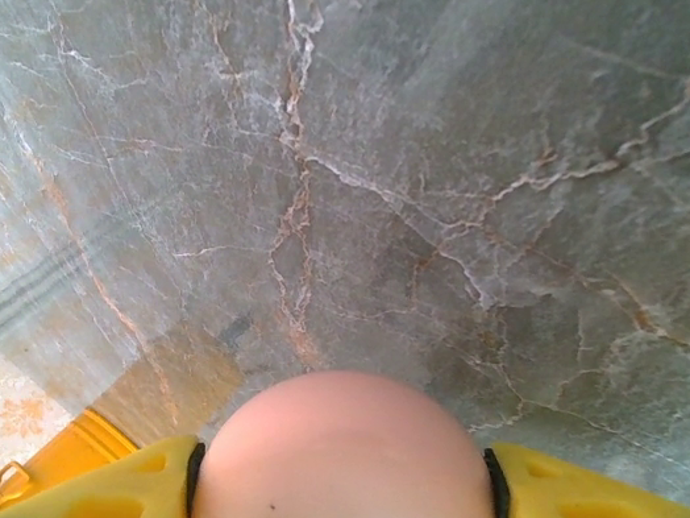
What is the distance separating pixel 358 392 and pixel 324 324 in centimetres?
4.2

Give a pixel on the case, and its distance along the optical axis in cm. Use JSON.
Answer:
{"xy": [344, 476], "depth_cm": 7.1}

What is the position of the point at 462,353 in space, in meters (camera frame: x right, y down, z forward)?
(0.022, 0.018, 0.097)

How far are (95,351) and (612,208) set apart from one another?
0.29 metres

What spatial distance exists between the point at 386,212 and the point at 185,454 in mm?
52

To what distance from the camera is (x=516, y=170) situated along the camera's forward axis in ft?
0.22

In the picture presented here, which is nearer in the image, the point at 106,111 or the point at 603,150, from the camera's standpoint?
the point at 603,150

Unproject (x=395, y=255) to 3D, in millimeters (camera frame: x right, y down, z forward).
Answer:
(9, -1, 90)

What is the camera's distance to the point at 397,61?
67 mm

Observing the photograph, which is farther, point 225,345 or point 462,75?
point 225,345

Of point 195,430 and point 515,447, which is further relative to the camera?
point 195,430

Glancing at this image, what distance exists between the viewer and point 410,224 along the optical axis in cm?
8.4

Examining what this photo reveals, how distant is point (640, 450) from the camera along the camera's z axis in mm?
85

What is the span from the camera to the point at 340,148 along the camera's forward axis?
3.24 inches

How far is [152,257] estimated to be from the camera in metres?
0.15

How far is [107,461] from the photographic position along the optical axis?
1.383 feet

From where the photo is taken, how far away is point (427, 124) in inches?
2.77
